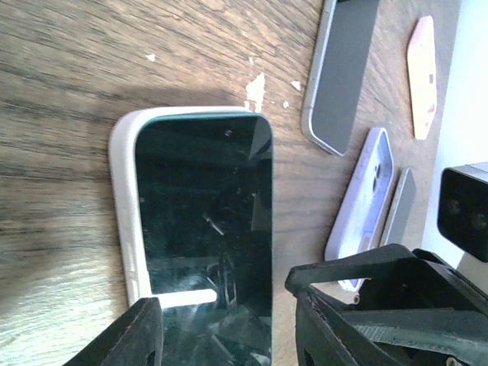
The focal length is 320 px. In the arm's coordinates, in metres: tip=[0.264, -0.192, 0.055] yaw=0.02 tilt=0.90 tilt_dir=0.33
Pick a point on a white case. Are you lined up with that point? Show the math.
White case: at (348, 232)
Spot straight below the gripper: (152, 281)
Error right in the picture ≈ 0.199 m
Error up in the picture ≈ -0.030 m, after correcting for the viewing angle (in raw pixels, the point is above the landing spot)
Picture right, in the arm's axes = (cos(yaw), sin(yaw)) = (cos(0.02), sin(0.02)) = (1.000, 0.020)
Picture up, in the arm's axes = (-sin(yaw), cos(yaw)) = (-0.020, 1.000)
Move = error right · picture right + error up · picture up = 0.199 · (1.000, 0.020) + (-0.030) · (-0.020, 1.000) = (0.200, -0.026) m
Target = tip + move = (0.264, -0.192) + (0.200, -0.026) = (0.464, -0.218) m
Length of the move = √(0.200² + (-0.026)²) = 0.202 m
Lined up (within 0.02 m)? 0.202 ≥ 0.02, so no
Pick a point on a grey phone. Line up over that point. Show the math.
Grey phone: at (349, 16)
Spot straight below the gripper: (152, 281)
Error right in the picture ≈ 0.180 m
Error up in the picture ≈ 0.133 m
Picture right, in the arm's axes = (cos(yaw), sin(yaw)) = (cos(0.02), sin(0.02)) = (1.000, 0.020)
Picture up, in the arm's axes = (-sin(yaw), cos(yaw)) = (-0.020, 1.000)
Move = error right · picture right + error up · picture up = 0.180 · (1.000, 0.020) + 0.133 · (-0.020, 1.000) = (0.177, 0.137) m
Target = tip + move = (0.264, -0.192) + (0.177, 0.137) = (0.441, -0.055) m
Length of the move = √(0.177² + 0.137²) = 0.224 m
Lined up before moving (within 0.02 m)? 0.224 ≥ 0.02, so no
